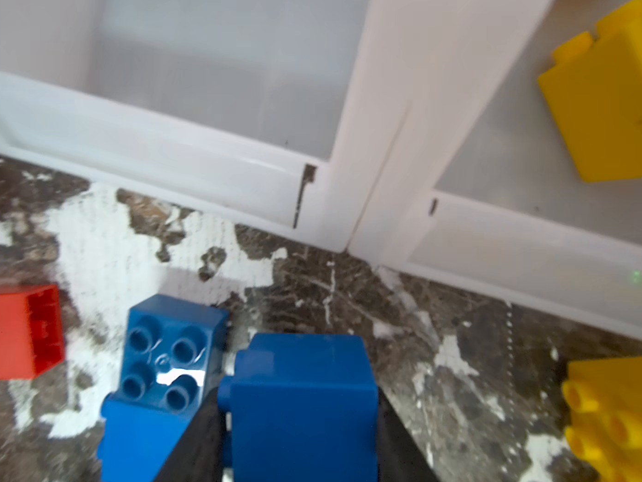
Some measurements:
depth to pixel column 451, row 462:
0.13 m
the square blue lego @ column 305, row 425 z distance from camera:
0.08 m
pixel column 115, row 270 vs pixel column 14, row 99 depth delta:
0.05 m
